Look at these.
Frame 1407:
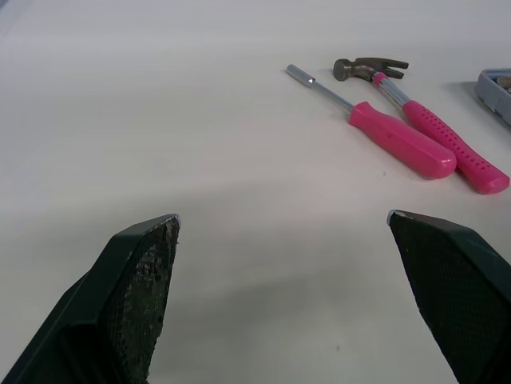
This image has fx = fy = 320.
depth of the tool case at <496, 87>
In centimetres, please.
26.1
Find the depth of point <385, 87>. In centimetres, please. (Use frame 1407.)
26.8
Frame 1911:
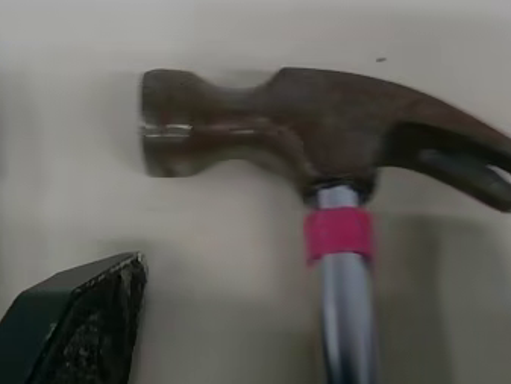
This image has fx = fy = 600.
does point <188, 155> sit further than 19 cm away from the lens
nope
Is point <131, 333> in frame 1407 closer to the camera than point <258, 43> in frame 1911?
yep
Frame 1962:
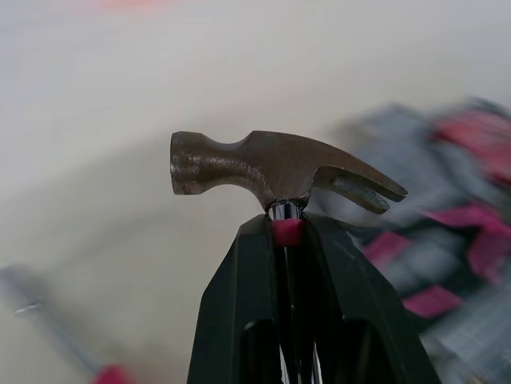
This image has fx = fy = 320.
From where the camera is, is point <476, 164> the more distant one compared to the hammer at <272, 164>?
yep
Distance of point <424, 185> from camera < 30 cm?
yep
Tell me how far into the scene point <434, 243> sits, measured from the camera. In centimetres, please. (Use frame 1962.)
18.0
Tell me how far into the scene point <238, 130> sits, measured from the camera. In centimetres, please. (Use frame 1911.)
10.2
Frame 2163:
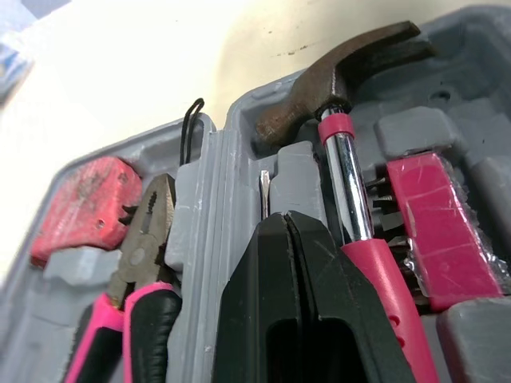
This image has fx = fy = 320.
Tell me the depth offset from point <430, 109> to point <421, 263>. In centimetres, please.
-2.3
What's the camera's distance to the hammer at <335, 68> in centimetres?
11.7
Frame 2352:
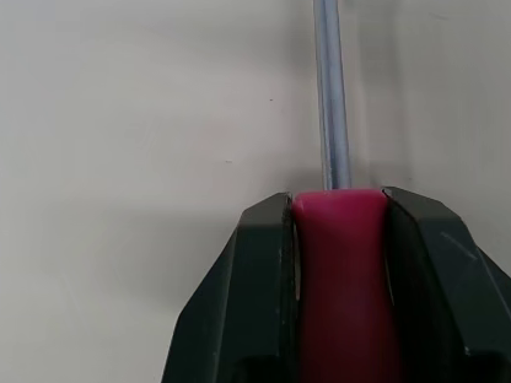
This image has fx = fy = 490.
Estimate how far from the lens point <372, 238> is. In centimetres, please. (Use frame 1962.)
18.2
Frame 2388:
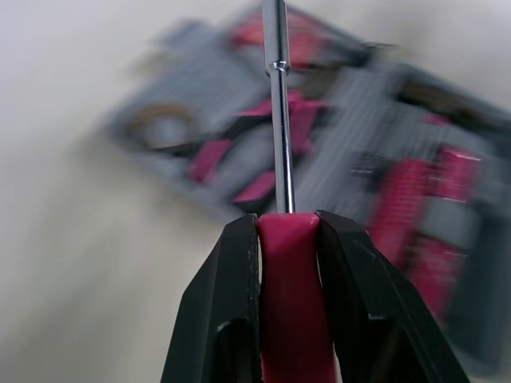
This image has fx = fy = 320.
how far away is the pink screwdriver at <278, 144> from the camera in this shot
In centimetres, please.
10.8
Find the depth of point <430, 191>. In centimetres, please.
18.5
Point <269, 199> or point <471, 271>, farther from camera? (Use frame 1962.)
point <471, 271>
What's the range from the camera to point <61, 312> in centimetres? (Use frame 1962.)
15.8
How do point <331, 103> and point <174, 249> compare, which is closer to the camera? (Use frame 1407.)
point <174, 249>
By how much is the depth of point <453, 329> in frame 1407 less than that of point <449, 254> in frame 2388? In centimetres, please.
9.7
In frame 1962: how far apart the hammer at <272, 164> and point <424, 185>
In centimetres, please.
14.8
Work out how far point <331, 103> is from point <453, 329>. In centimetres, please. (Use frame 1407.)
19.8
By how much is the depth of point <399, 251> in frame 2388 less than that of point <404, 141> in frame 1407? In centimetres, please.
4.7
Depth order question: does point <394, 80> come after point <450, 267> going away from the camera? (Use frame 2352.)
yep
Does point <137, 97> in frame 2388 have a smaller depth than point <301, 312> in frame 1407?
nope
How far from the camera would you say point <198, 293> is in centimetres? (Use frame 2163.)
9.5
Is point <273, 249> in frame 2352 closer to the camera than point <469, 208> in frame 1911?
yep
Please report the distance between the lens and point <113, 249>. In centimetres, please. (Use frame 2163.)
13.9
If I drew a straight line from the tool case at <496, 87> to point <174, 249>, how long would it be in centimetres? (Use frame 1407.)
29.7
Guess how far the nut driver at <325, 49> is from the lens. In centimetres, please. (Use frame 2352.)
10.4
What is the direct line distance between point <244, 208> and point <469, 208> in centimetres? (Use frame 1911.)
4.3
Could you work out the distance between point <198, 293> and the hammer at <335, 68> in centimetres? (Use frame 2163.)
9.3
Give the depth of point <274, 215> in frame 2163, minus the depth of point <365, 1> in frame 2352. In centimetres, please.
-2.1
